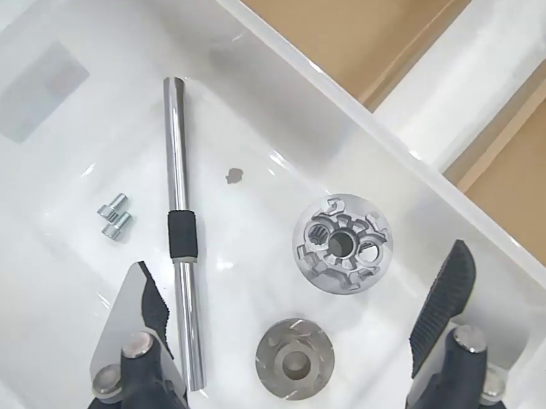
how wide the round metal hub near column 294, row 357 is? ~56 mm.
